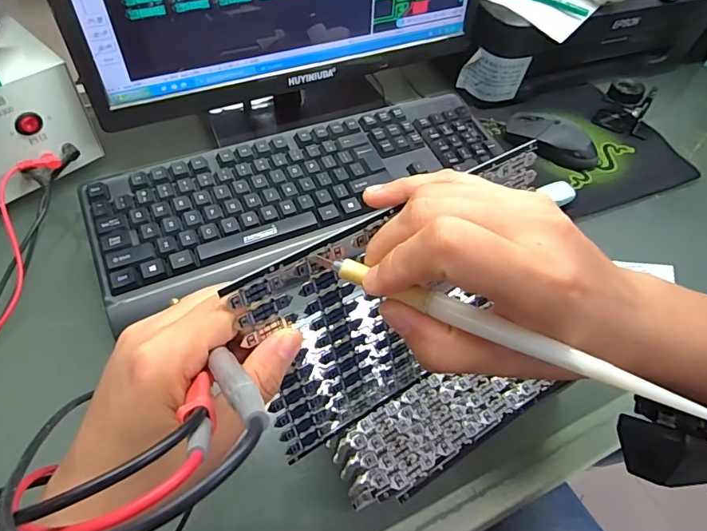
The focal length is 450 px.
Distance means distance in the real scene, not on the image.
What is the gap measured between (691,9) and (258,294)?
2.440 ft

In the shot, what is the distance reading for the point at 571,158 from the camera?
54.5 cm

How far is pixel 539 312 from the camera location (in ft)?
0.51

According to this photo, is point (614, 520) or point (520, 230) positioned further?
point (614, 520)

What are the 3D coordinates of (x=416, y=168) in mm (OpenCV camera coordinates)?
(66, -105, 476)

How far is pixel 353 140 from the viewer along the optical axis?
479 millimetres

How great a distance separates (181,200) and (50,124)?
0.14 metres

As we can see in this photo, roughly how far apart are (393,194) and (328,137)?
28.3cm

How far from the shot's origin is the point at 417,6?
489 millimetres

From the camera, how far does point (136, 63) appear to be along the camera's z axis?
622 mm

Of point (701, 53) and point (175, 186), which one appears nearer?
point (175, 186)

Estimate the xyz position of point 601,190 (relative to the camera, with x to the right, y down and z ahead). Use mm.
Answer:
(285, -88, 528)

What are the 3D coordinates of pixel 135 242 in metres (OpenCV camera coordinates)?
(-0.191, -0.021, 0.383)

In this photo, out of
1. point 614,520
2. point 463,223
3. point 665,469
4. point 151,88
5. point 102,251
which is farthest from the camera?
point 614,520

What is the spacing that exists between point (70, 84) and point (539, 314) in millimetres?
441

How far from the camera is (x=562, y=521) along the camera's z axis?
0.54 metres

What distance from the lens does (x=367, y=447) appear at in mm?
260

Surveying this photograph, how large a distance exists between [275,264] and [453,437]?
0.15 meters

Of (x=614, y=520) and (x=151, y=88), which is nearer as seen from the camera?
(x=151, y=88)

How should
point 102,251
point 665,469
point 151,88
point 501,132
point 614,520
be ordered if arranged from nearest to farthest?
point 665,469, point 102,251, point 151,88, point 501,132, point 614,520

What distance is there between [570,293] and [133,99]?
0.42m

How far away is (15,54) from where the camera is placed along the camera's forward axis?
14.81 inches

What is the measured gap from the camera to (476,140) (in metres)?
0.52
